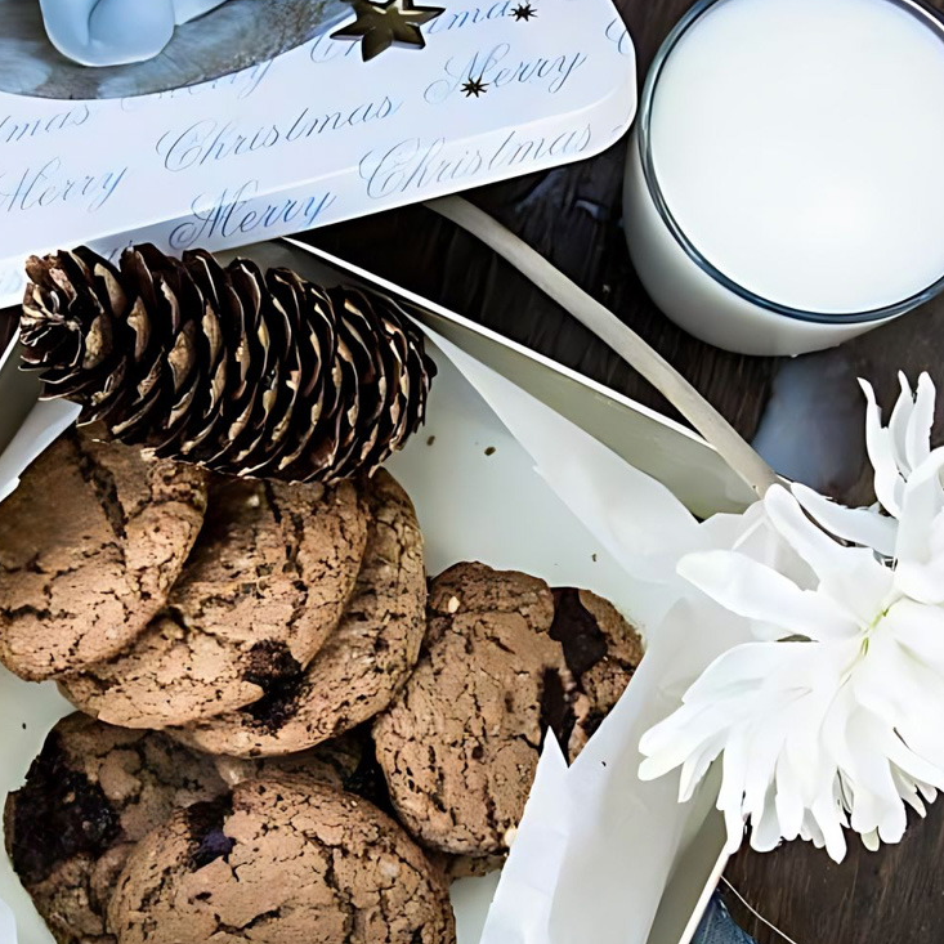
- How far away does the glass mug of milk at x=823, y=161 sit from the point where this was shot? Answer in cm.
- about 49 centimetres
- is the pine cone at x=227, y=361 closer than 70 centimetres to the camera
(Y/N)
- Y
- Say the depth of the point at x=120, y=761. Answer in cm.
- about 51 centimetres
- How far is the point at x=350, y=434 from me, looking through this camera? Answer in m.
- about 0.47 metres
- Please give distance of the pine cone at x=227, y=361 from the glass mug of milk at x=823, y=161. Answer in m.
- about 0.14 metres
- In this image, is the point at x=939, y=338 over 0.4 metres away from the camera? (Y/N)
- Y
